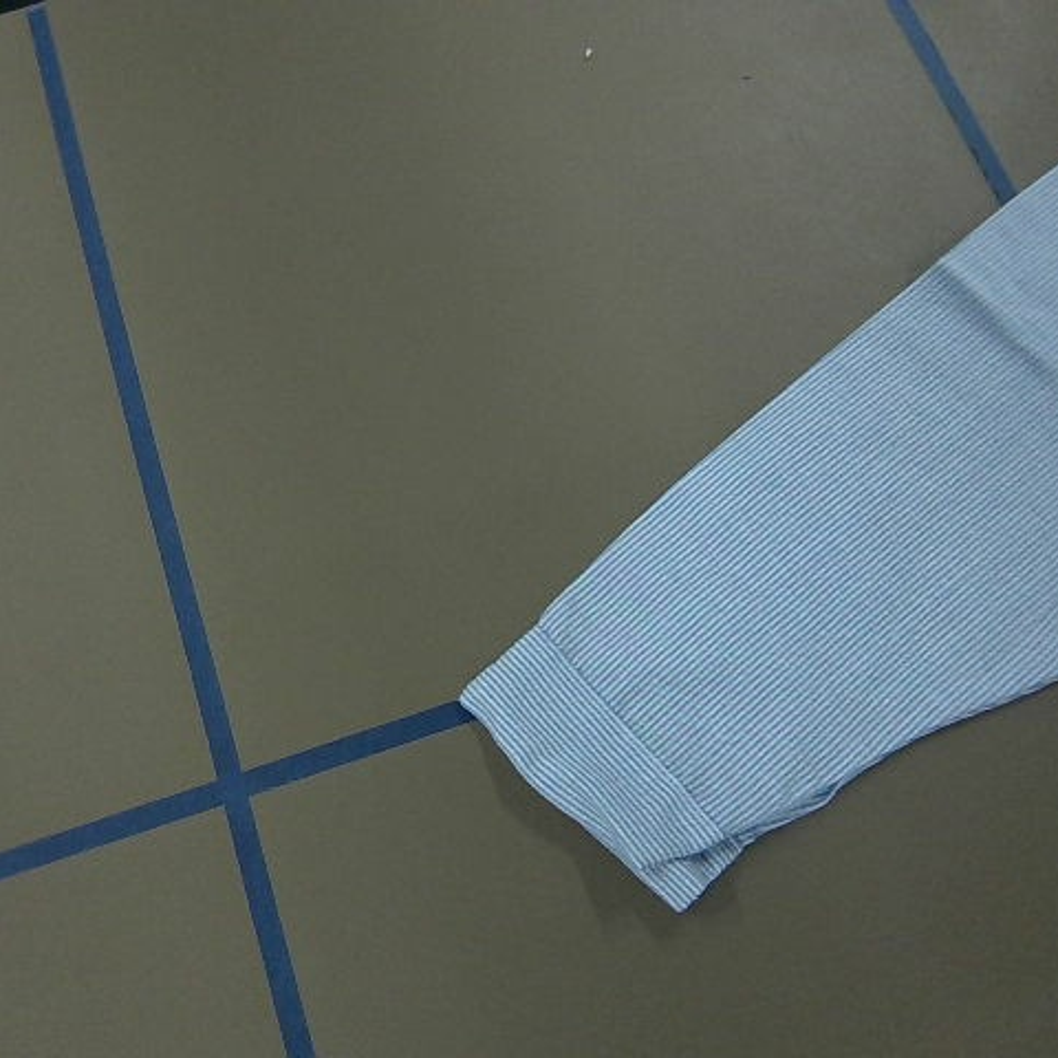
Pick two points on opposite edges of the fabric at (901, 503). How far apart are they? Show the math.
Actual span ≈ 15.6 cm
Opposite edges: (799, 382), (1051, 682)
Span in pixels = √((1051 - 799)² + (682 - 382)²) = 392 px
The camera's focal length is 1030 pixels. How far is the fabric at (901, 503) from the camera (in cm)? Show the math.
Distance = focal length · actual span / span in pixels = 1030 · 15.6 / 392 = 41.0 cm
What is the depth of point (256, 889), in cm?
39.3
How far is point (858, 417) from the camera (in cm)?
43.7
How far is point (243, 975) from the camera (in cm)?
38.5
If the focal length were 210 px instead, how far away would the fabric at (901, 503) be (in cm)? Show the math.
Distance = focal length · actual span / span in pixels = 210 · 15.6 / 392 = 8.4 cm
